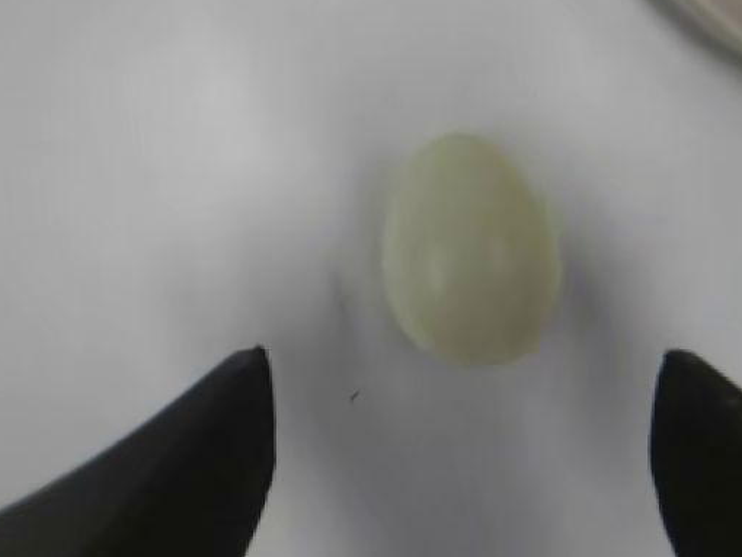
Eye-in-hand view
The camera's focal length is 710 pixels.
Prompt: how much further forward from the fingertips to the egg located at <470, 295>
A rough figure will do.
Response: Something like 2 in.

